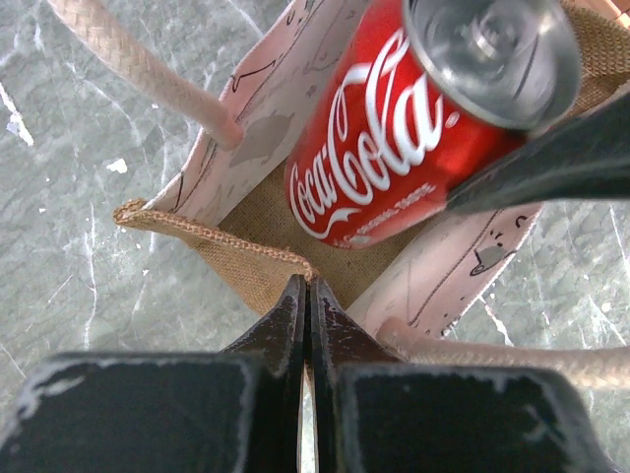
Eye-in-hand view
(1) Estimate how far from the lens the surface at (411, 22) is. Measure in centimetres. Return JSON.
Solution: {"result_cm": 9.2}
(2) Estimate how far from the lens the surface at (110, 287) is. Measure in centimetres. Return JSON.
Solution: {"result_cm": 28.0}
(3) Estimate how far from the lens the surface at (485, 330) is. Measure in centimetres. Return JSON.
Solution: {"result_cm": 29.9}
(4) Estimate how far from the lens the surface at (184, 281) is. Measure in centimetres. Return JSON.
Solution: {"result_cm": 28.4}
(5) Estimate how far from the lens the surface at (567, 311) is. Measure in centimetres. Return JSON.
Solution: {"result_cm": 30.5}
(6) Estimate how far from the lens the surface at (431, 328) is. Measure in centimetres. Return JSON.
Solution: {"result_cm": 14.8}
